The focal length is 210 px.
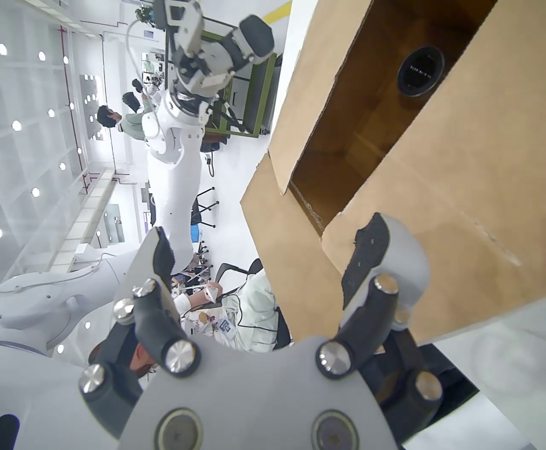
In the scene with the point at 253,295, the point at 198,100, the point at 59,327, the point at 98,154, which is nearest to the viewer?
the point at 198,100

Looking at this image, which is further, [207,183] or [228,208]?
[207,183]

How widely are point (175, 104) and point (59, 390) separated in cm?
40.6

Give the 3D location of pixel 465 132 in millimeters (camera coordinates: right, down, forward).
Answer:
(111, -48, 101)

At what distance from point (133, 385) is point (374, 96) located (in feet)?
1.345

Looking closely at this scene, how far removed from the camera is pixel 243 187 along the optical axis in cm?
257.5

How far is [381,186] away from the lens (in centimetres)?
15.3

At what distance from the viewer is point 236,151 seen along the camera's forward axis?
276.7cm

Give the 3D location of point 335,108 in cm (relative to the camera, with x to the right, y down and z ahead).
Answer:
(10.7, -16.9, 30.0)

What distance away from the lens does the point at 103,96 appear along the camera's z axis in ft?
16.254

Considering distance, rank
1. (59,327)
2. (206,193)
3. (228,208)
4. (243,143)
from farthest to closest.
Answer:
(206,193), (228,208), (243,143), (59,327)

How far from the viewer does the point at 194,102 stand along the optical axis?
0.963ft

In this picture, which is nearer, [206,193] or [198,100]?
[198,100]

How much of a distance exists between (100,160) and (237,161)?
16.363ft

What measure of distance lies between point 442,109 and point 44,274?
0.603 m

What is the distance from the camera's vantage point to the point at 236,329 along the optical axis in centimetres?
94.8

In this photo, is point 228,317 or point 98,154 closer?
point 228,317

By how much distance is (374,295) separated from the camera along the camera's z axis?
0.220 feet

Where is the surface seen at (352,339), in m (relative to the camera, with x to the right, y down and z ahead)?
(0.026, 0.036, 0.058)

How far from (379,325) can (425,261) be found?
33mm

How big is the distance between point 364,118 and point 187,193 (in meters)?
0.353

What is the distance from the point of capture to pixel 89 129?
5080 mm

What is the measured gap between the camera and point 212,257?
159.21 inches
